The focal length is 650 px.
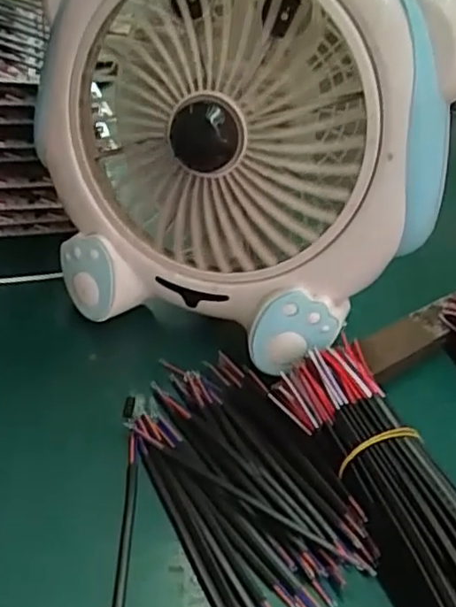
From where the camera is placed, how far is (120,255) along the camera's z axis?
1.432 ft

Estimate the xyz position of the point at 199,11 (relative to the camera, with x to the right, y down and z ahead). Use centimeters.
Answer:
(-1.6, -16.2, 36.6)

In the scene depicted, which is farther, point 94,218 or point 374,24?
point 94,218

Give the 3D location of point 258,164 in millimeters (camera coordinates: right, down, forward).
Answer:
(17, -79, 374)

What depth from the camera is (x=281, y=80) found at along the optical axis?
34.2 centimetres

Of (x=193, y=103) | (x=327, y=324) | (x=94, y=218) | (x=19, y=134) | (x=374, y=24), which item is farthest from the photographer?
(x=19, y=134)

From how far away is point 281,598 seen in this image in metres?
0.296

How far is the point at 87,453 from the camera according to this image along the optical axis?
1.164ft

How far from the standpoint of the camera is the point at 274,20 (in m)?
0.351

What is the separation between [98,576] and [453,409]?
25.2 centimetres

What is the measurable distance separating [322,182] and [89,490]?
20.9cm

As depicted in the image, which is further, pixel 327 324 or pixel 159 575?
pixel 327 324

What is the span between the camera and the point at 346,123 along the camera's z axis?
34.3 cm

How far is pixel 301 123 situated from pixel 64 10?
0.520 feet

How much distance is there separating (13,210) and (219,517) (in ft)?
1.084

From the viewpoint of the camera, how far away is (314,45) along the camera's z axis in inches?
13.32

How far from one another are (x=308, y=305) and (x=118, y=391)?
0.416 ft

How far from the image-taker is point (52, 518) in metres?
0.318

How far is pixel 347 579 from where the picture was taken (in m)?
0.306

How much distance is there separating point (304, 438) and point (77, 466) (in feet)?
0.410

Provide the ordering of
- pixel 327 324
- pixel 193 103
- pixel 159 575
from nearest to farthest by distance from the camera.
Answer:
pixel 159 575
pixel 193 103
pixel 327 324

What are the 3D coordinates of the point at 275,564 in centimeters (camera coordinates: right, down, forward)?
(2.3, 12.4, 30.8)

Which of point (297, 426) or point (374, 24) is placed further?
point (297, 426)
